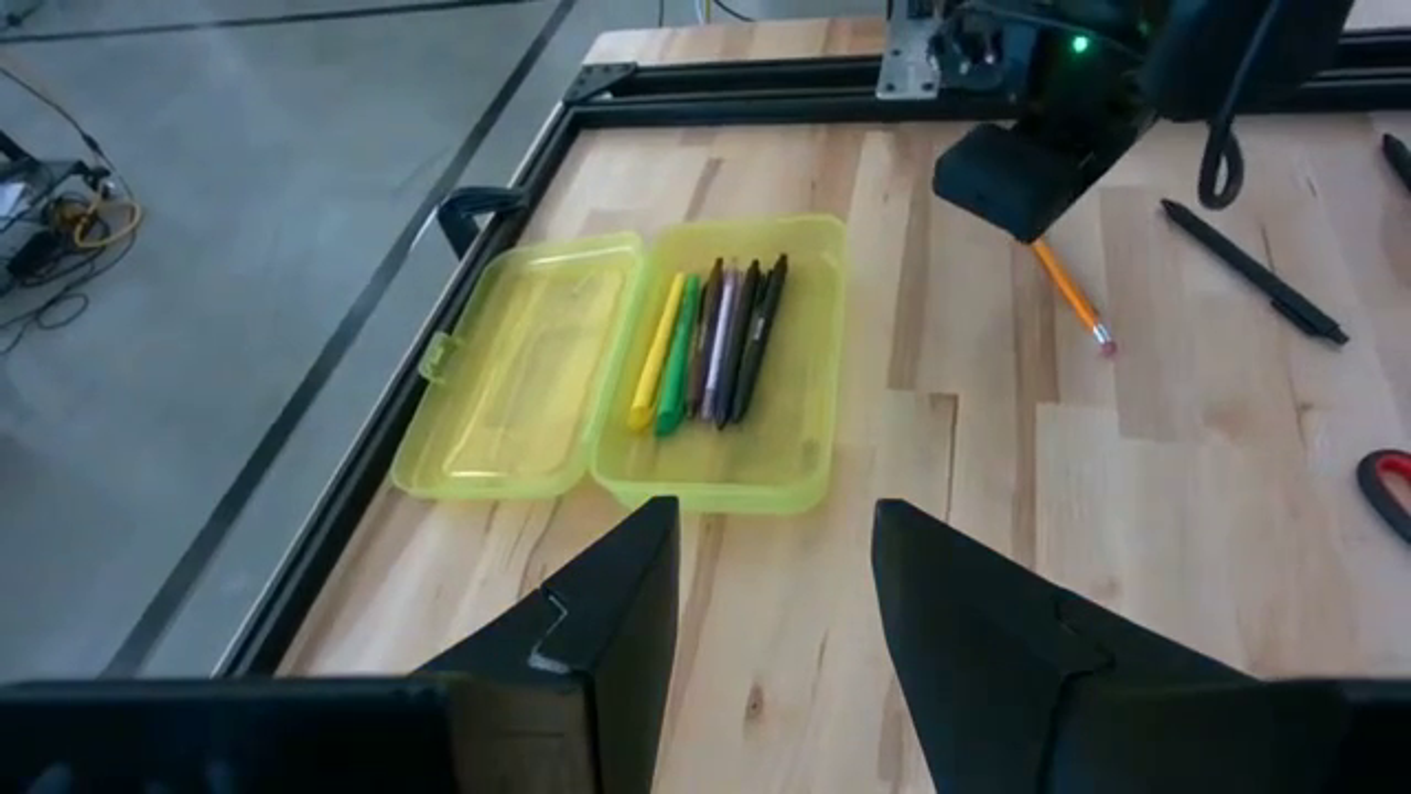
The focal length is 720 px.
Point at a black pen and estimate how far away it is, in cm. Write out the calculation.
Position in the image: (1295, 307)
Edges: (1162, 203), (1341, 343)
Size in the image = sqrt((1341 - 1162)^2 + (343 - 203)^2) = 227 px
Real size ≈ 13.9 cm
Depth = focal length * real size / size in the image = 720 * 13.9 / 227 = 44.1 cm
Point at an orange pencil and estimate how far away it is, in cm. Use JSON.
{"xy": [1054, 272], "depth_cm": 46.4}
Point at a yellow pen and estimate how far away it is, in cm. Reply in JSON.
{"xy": [644, 398], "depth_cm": 46.2}
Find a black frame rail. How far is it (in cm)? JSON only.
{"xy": [816, 89], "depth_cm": 64.8}
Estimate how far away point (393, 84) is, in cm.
268.8
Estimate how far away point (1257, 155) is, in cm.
49.7
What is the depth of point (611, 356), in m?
0.459
